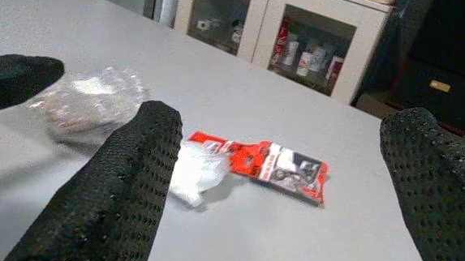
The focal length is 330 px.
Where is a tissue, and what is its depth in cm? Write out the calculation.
Location: (195, 173)
Opposite edges: (190, 205), (207, 145)
Span in pixels = sqrt((207 - 190)^2 + (205 - 145)^2) = 62 px
Real span ≈ 5.4 cm
Distance = focal length * real span / span in pixels = 330 * 5.4 / 62 = 28.7 cm
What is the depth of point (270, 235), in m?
0.272
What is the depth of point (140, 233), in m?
0.070
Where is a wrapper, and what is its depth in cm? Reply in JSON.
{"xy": [272, 163], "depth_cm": 35.9}
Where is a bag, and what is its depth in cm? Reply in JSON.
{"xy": [84, 104], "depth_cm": 30.2}
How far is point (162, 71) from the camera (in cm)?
52.1
